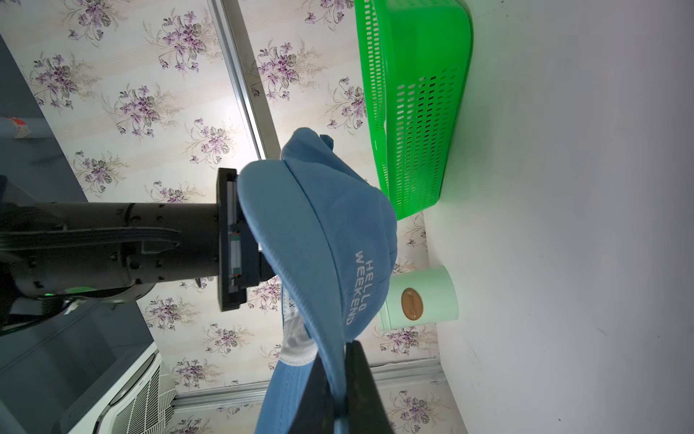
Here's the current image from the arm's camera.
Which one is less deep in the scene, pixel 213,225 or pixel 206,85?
pixel 213,225
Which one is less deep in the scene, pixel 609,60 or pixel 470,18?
pixel 609,60
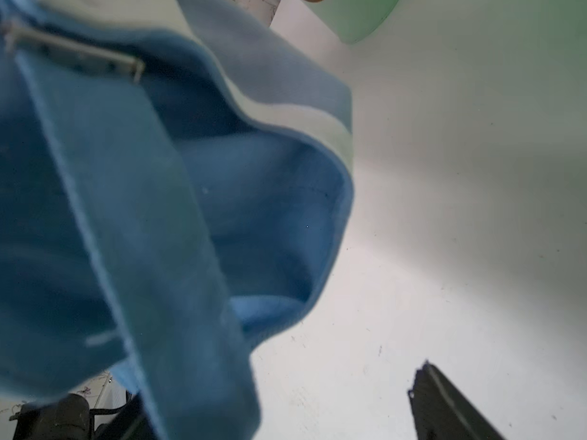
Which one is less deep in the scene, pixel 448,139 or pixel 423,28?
pixel 448,139
